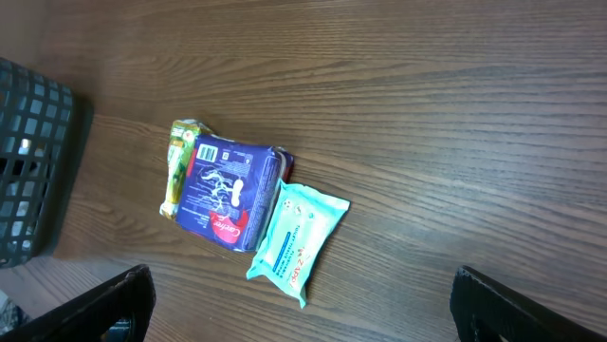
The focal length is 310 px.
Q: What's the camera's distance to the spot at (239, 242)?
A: 34.0 cm
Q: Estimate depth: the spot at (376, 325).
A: 31.7 cm
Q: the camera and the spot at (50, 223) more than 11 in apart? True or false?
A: True
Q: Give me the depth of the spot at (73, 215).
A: 59.7 cm
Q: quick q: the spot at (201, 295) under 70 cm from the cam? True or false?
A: True
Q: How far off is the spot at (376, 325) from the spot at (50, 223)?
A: 63.4 cm
